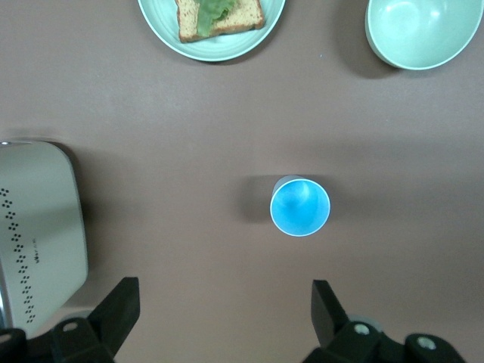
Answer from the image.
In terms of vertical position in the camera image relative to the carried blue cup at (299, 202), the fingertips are further down.
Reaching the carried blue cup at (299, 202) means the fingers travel 9.6 cm to the right, 0.9 cm up and 29.5 cm forward.
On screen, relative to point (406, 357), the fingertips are higher.
